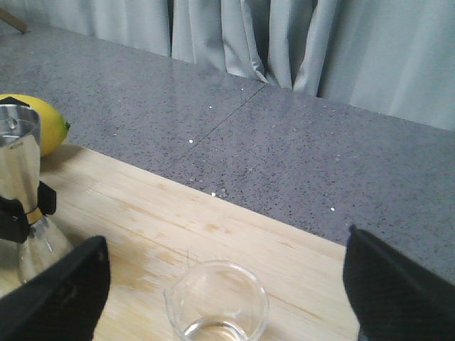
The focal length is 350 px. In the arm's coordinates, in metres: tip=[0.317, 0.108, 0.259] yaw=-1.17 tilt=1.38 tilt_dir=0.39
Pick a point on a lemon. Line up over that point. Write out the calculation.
Lemon: at (54, 124)
Spot straight below the gripper: below the picture
Gap right in the picture ≈ -0.157 m
Gap up in the picture ≈ 0.213 m
Picture right, in the arm's axes = (cos(yaw), sin(yaw)) = (cos(-1.17), sin(-1.17)) = (0.390, -0.921)
Picture up, in the arm's axes = (-sin(yaw), cos(yaw)) = (0.921, 0.390)
Move = gap right * picture right + gap up * picture up = -0.157 * (0.390, -0.921) + 0.213 * (0.921, 0.390) = (0.135, 0.228) m
New position = tip + move = (0.317, 0.108) + (0.135, 0.228) = (0.452, 0.336) m
Length of the move = sqrt(0.135^2 + 0.228^2) = 0.265 m
Lined up before the move (within 0.02 m)? 0.265 >= 0.02, so no
